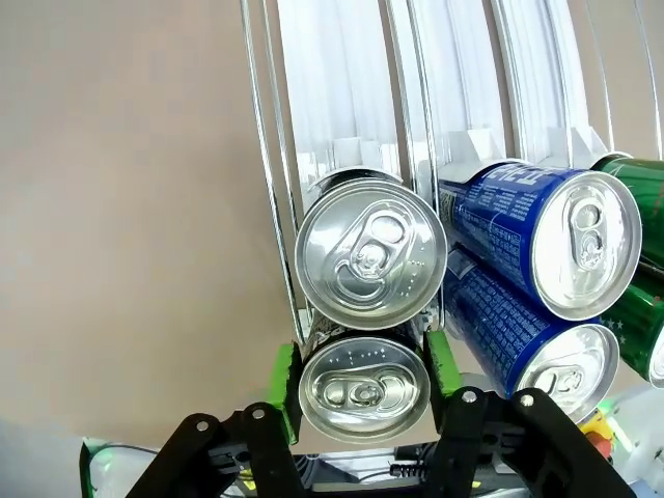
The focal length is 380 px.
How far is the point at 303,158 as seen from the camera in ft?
0.761

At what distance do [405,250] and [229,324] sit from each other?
0.615 ft

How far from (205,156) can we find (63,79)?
148 millimetres

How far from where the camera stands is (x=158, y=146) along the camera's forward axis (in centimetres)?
23.6

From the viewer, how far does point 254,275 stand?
10.22 inches

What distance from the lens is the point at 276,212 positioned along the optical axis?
24.3 centimetres

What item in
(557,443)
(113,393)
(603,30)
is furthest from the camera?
(113,393)

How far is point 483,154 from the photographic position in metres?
0.190

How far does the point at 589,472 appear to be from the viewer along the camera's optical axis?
0.209ft

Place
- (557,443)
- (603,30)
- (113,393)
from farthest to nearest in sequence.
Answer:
1. (113,393)
2. (603,30)
3. (557,443)

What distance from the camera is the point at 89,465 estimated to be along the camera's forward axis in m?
0.473

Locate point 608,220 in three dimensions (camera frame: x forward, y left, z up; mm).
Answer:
(104, -95, 11)

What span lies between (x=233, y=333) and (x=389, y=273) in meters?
0.185

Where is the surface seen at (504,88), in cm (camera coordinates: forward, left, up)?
(21.8, -11.6, 11.1)

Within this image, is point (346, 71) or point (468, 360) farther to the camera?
point (468, 360)

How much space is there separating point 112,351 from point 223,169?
7.40 inches

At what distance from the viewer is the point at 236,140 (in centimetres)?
23.5

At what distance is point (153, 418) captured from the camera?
0.299 metres

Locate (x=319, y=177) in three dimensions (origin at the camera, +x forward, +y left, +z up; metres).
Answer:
(0.235, 0.008, 0.048)

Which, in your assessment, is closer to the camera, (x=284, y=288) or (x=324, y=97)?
(x=324, y=97)

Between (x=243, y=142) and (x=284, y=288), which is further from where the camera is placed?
(x=284, y=288)

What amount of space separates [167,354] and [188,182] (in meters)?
0.140

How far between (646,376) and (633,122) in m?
0.216
